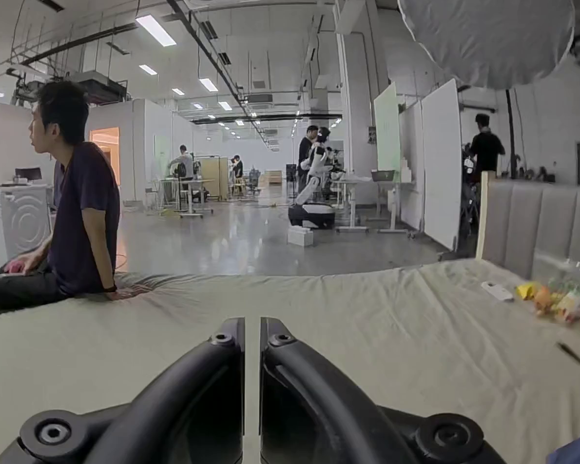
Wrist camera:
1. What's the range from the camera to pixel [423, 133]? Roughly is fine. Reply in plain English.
The distance between the lens and pixel [423, 133] is 125 inches.
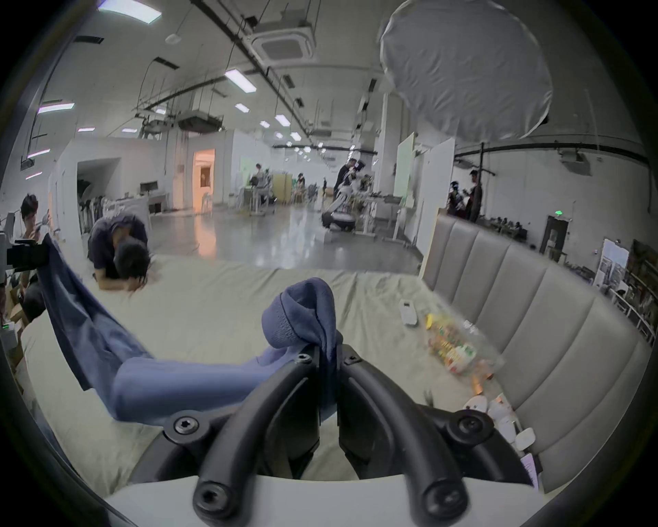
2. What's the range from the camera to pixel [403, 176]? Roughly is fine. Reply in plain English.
The distance between the lens and pixel [403, 176] is 137 inches.
